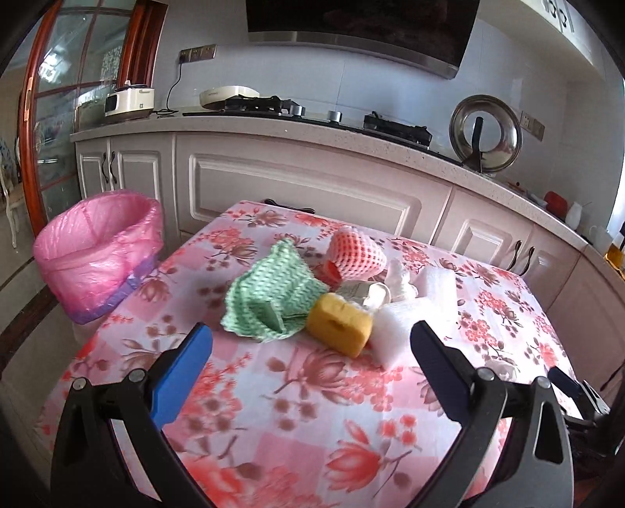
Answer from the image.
Q1. Who is nearer to the camera, the green cloth located at (270, 293) or the floral table located at (296, 395)?
1: the floral table 2: the green cloth
A1. 1

Q2. Tell me which of the counter located at (312, 132) and the yellow sponge located at (337, 324) is more distant from the lens.
1: the counter 2: the yellow sponge
A2. 1

Q3. The spot at (340, 414) — depth?
1: 7.5 in 2: 4.5 in 3: 2.8 in
A3. 1

Q4. Between the spot at (428, 415) and the spot at (402, 134), which is further from where the shot was taken?
1: the spot at (428, 415) 2: the spot at (402, 134)
A4. 2

